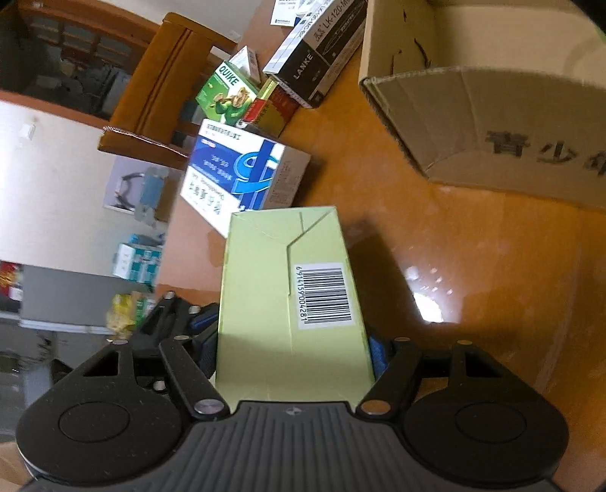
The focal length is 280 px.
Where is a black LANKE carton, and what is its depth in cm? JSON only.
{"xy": [322, 57], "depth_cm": 21.4}
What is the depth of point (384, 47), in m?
0.10
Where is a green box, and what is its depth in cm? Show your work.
Position in the image: (292, 303)
Endpoints: (220, 307), (359, 305)
Span in pixels = √((359 − 220)² + (307 − 305)²) = 139 px
Physical span ≈ 6.3 cm
Depth = focal length × physical span / span in pixels = 280 × 6.3 / 139 = 12.7 cm
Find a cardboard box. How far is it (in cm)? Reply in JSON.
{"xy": [492, 144], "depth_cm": 10.0}
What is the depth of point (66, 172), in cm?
115.8
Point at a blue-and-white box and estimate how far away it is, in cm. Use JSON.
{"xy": [242, 174], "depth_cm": 23.3}
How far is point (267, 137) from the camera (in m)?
0.27
